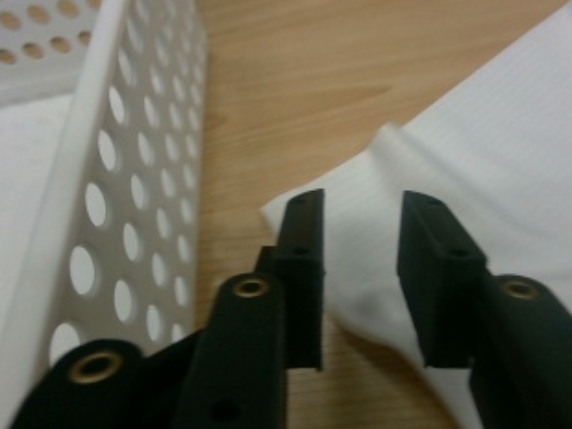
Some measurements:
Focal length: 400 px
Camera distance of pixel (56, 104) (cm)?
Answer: 30.9 cm.
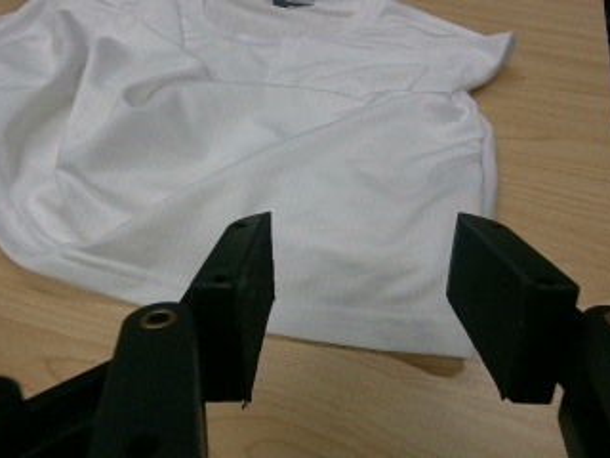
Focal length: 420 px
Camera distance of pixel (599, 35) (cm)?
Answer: 33.1 cm.
